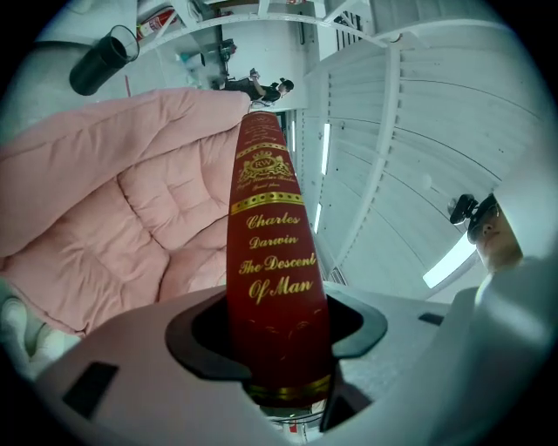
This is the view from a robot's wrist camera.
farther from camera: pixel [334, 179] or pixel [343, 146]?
Pixel [334, 179], by depth.

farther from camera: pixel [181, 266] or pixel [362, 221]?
Pixel [362, 221], by depth.

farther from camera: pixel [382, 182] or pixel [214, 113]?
Pixel [382, 182], by depth.

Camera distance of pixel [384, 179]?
Looks like 1.85 metres.

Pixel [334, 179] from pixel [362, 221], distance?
Close to 1.60 metres.

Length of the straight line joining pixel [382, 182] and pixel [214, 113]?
Somewhere around 2.58 metres.

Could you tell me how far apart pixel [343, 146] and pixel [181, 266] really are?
My estimate is 3.64 metres.

